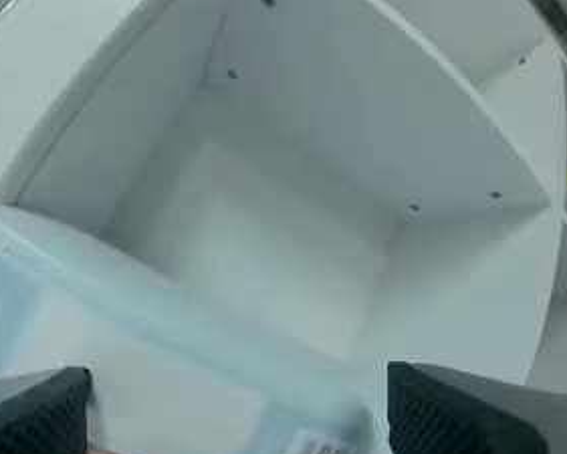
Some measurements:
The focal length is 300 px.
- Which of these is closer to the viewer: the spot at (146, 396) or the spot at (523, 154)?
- the spot at (146, 396)
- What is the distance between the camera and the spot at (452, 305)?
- Looks like 13.3 in.
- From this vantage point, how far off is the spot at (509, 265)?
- Close to 11.8 in.
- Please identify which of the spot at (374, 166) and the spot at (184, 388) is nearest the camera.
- Looks like the spot at (184, 388).
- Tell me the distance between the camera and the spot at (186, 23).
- That's 7.1 in.
